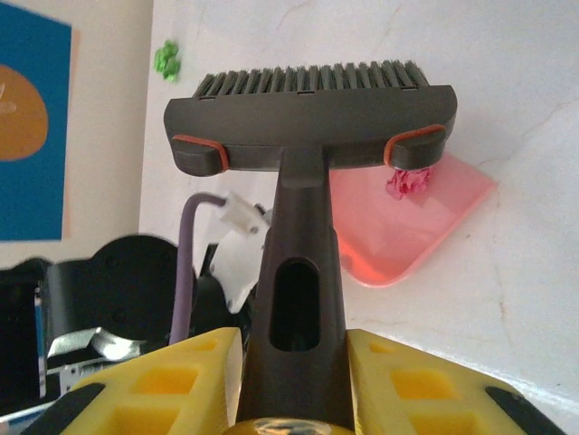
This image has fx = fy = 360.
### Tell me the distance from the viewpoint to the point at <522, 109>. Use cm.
25.2

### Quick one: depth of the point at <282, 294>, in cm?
9.8

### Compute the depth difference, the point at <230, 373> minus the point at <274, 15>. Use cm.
-36.9

